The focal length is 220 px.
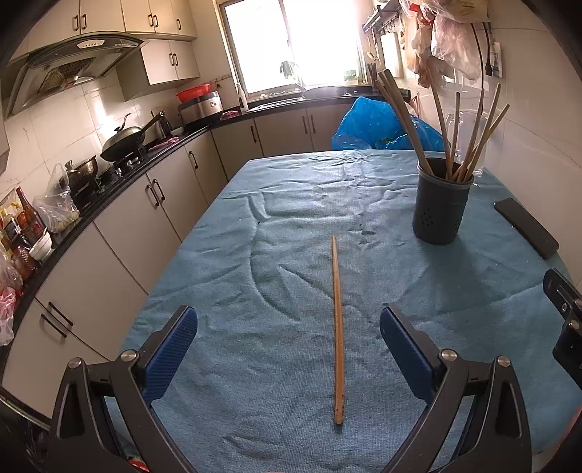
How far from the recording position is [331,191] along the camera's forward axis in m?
0.416

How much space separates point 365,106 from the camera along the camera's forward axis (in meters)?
0.686

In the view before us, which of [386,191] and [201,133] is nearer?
[386,191]

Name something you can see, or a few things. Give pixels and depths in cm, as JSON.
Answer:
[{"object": "wok", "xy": [124, 140], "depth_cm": 88.9}, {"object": "dark perforated holder", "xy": [441, 204], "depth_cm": 22.7}, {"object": "blue plastic bag", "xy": [378, 127], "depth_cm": 73.7}]

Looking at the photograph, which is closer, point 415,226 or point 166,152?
point 415,226

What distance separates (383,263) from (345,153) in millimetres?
397

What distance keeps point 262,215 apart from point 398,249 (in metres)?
0.232

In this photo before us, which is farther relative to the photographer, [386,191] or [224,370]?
[386,191]

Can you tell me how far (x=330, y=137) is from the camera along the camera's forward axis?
4.559ft

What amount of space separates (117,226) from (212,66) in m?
1.743

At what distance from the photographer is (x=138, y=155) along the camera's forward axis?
1032 mm

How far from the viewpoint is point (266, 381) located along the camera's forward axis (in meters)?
0.180

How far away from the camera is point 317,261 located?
11.36 inches

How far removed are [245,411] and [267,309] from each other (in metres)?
0.118

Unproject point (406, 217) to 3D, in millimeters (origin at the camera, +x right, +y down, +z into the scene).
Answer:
(187, -42, 321)

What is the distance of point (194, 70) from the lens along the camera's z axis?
1463mm

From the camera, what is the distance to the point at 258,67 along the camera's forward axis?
159.6 centimetres

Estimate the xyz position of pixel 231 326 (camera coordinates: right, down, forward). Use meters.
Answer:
(-0.065, 0.093, 0.234)
